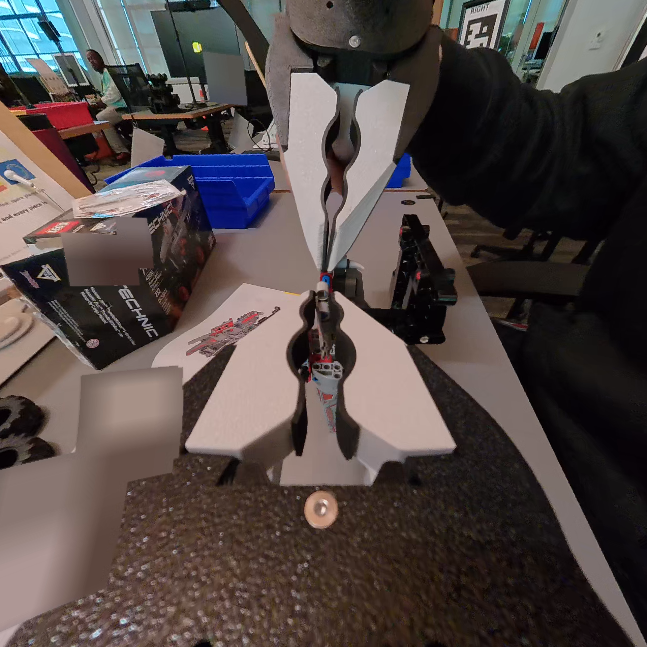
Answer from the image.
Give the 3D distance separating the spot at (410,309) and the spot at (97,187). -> 401.3 cm
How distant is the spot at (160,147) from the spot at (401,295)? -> 375.9 cm
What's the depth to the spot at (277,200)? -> 71.8 cm
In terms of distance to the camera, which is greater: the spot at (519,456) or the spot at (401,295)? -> the spot at (401,295)
